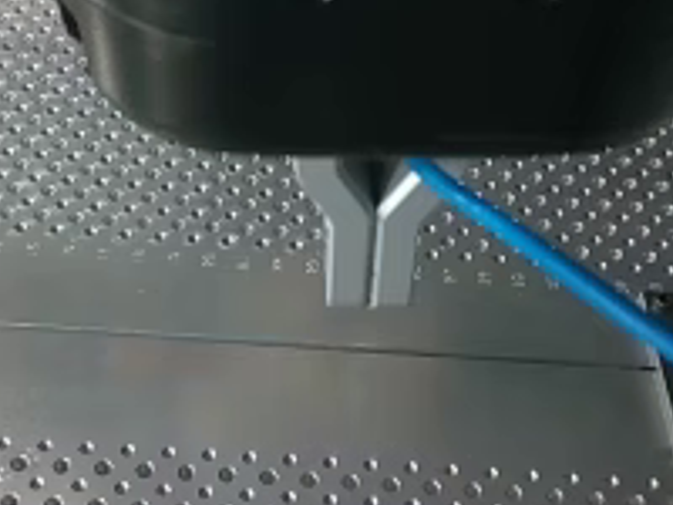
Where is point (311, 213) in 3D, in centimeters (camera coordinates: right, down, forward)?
(-1.5, -2.3, 61.4)

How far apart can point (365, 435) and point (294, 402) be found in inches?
1.58

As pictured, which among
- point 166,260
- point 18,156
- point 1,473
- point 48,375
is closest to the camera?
point 1,473

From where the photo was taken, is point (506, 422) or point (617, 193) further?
point (617, 193)

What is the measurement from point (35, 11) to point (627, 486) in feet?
1.625

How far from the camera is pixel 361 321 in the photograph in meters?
0.565

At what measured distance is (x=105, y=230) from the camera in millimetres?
588

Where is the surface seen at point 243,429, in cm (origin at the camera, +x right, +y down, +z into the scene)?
(-4.7, 8.9, 51.3)

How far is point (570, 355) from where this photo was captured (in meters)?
0.565

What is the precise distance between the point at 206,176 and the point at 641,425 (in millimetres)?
286

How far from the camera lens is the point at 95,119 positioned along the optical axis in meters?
0.647

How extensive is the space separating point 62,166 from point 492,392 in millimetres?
289

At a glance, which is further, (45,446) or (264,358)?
(264,358)

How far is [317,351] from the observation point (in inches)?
21.59

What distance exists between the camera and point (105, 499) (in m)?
0.481

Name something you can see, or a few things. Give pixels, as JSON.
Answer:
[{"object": "cable", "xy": [647, 338]}]

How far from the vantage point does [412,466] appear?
512 mm

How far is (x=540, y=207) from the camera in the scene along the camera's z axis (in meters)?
0.636
